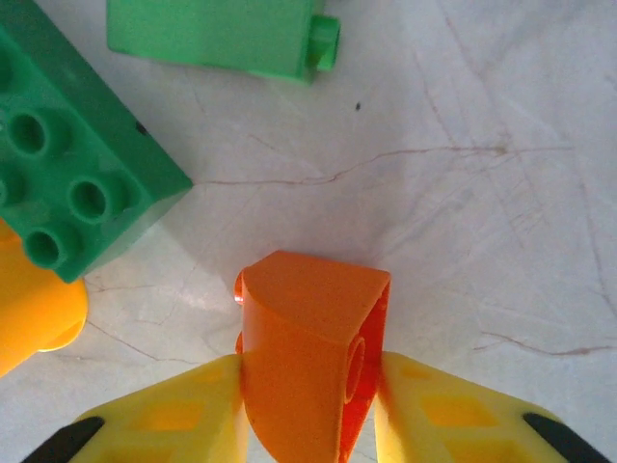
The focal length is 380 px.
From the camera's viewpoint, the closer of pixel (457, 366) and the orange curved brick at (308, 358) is the orange curved brick at (308, 358).
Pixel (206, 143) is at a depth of 9 cm.
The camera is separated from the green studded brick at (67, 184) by 7 cm.
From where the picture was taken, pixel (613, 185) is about 8 cm away.
